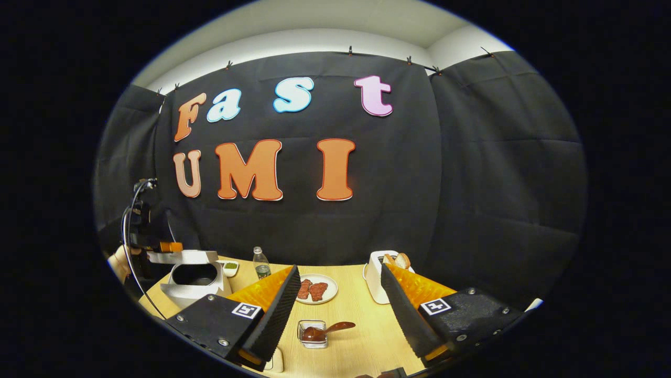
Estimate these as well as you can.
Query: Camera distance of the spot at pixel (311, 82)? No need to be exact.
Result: 0.67 m.
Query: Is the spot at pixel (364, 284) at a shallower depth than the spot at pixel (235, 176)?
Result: Yes.
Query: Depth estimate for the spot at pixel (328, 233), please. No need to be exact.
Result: 0.80 m.
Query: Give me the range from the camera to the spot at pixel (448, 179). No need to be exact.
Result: 0.74 m.
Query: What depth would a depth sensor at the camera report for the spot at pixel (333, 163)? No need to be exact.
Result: 0.75 m.
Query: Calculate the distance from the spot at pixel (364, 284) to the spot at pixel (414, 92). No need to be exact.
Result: 1.13 m.
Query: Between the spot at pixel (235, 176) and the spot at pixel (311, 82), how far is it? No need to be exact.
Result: 0.66 m.
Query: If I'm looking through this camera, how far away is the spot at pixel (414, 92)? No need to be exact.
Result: 0.71 m.
